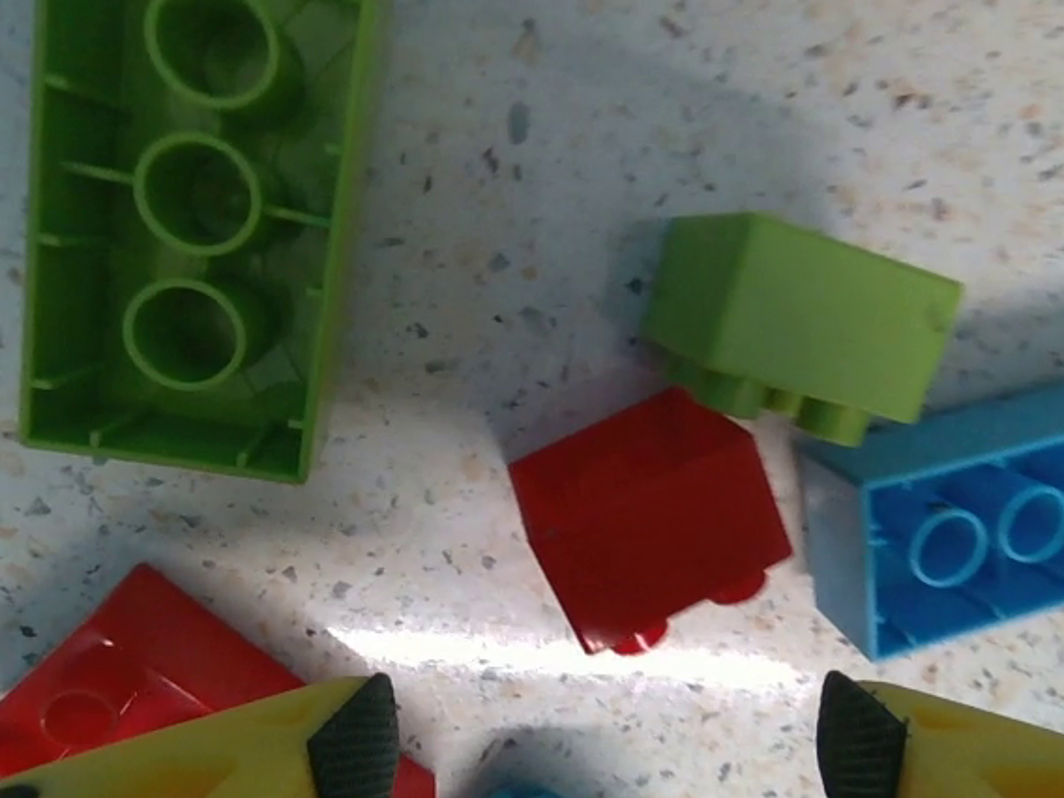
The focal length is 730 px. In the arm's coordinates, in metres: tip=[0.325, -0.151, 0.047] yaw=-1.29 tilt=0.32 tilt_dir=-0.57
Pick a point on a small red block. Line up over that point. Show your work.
Small red block: at (650, 517)
Where the gripper would land: (559, 592)
Gap right in the picture ≈ 0.007 m
Gap up in the picture ≈ 0.025 m
Picture right, in the arm's axes = (cos(yaw), sin(yaw)) = (cos(-1.29), sin(-1.29)) = (0.277, -0.961)
Picture up, in the arm's axes = (-sin(yaw), cos(yaw)) = (0.961, 0.277)
Move = gap right · picture right + gap up · picture up = 0.007 · (0.277, -0.961) + 0.025 · (0.961, 0.277) = (0.026, 0.000) m
New position = tip + move = (0.325, -0.151) + (0.026, 0.000) = (0.351, -0.151) m
Distance to move = √(0.026² + 0.000²) = 0.026 m
Lined up before the move (within 0.02 m)? 0.026 ≥ 0.02, so no
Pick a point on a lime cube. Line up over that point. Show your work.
Lime cube: at (806, 323)
Where the gripper would land: (559, 592)
Gap right in the picture ≈ 0.026 m
Gap up in the picture ≈ 0.049 m
Picture right, in the arm's axes = (cos(yaw), sin(yaw)) = (cos(-1.29), sin(-1.29)) = (0.277, -0.961)
Picture up, in the arm's axes = (-sin(yaw), cos(yaw)) = (0.961, 0.277)
Move = gap right · picture right + gap up · picture up = 0.026 · (0.277, -0.961) + 0.049 · (0.961, 0.277) = (0.054, -0.011) m
New position = tip + move = (0.325, -0.151) + (0.054, -0.011) = (0.379, -0.162) m
Distance to move = √(0.054² + (-0.011)²) = 0.055 m
Lined up before the move (within 0.02 m)? 0.055 ≥ 0.02, so no
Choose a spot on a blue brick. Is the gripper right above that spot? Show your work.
Blue brick: at (1021, 506)
Where the gripper would land: (559, 592)
Gap right in the picture ≈ 0.074 m
Gap up in the picture ≈ 0.017 m
Picture right, in the arm's axes = (cos(yaw), sin(yaw)) = (cos(-1.29), sin(-1.29)) = (0.277, -0.961)
Picture up, in the arm's axes = (-sin(yaw), cos(yaw)) = (0.961, 0.277)
Move = gap right · picture right + gap up · picture up = 0.074 · (0.277, -0.961) + 0.017 · (0.961, 0.277) = (0.037, -0.066) m
New position = tip + move = (0.325, -0.151) + (0.037, -0.066) = (0.362, -0.217) m
Distance to move = √(0.037² + (-0.066)²) = 0.076 m
Lined up (within 0.02 m)? 0.076 ≥ 0.02, so no
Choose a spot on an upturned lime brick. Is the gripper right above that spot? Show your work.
Upturned lime brick: at (188, 225)
Where the gripper would land: (559, 592)
Gap right in the picture ≈ -0.047 m
Gap up in the picture ≈ 0.060 m
Picture right, in the arm's axes = (cos(yaw), sin(yaw)) = (cos(-1.29), sin(-1.29)) = (0.277, -0.961)
Picture up, in the arm's axes = (-sin(yaw), cos(yaw)) = (0.961, 0.277)
Move = gap right · picture right + gap up · picture up = -0.047 · (0.277, -0.961) + 0.060 · (0.961, 0.277) = (0.045, 0.062) m
New position = tip + move = (0.325, -0.151) + (0.045, 0.062) = (0.370, -0.089) m
Distance to move = √(0.045² + 0.062²) = 0.077 m
Lined up (within 0.02 m)? 0.077 ≥ 0.02, so no
